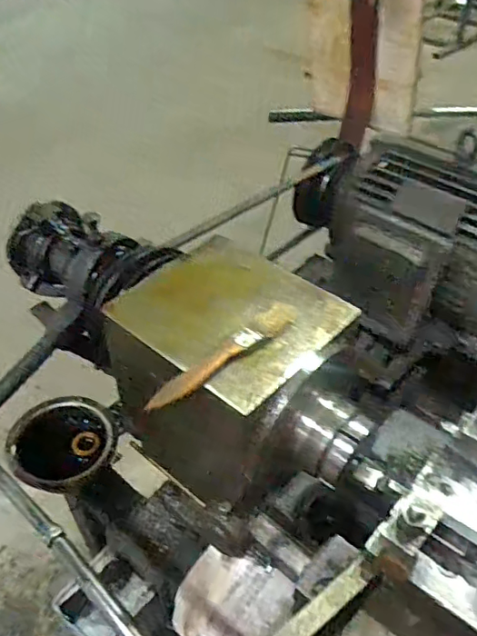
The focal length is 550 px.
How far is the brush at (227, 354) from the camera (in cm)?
43.6
